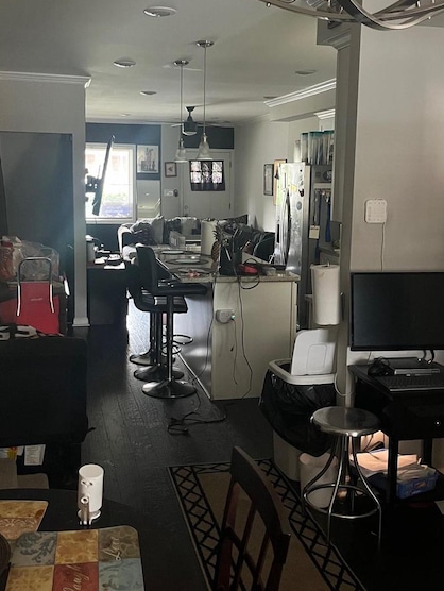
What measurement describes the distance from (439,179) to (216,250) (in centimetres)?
186

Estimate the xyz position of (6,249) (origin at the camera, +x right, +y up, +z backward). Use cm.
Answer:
(-163, 35, -484)

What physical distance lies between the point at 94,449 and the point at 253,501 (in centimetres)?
249

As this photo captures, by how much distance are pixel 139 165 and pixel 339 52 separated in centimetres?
810

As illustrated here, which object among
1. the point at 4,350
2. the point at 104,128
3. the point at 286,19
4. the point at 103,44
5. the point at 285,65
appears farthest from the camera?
the point at 104,128

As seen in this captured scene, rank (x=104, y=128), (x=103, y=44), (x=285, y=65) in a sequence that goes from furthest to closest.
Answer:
(x=104, y=128), (x=285, y=65), (x=103, y=44)

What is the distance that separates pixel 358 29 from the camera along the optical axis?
2.94m

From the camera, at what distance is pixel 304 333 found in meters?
3.22

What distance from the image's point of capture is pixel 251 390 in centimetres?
475

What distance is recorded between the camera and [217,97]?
779 cm

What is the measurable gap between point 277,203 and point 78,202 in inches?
128

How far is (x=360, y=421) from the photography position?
2.93 meters

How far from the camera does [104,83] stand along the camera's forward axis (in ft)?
22.2

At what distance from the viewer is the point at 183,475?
353cm

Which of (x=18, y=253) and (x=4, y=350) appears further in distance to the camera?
(x=18, y=253)

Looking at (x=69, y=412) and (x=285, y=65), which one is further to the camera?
(x=285, y=65)

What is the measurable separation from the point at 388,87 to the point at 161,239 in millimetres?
7500

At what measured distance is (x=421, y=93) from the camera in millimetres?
3023

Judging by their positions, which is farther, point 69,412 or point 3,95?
point 3,95

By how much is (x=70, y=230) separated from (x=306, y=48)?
299cm

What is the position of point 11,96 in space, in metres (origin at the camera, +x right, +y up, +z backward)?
(-2.03, 1.92, -6.07)

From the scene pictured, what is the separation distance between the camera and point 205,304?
190 inches

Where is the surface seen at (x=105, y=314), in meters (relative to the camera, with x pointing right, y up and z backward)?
(-1.25, -0.19, -6.91)
